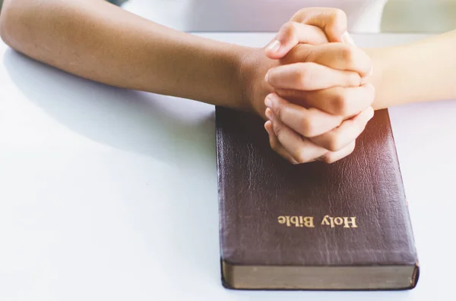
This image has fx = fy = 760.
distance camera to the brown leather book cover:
55.8 centimeters.
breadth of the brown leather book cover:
14.4 centimeters.
